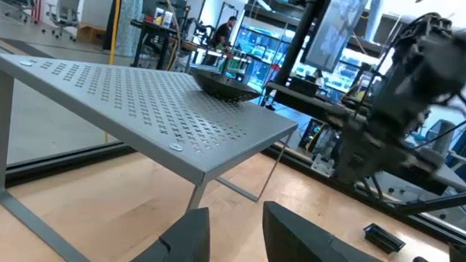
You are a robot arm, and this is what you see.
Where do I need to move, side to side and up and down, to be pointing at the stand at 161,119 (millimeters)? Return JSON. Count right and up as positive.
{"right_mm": -49, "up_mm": 7}
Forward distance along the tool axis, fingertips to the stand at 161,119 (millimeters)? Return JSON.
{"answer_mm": 140}
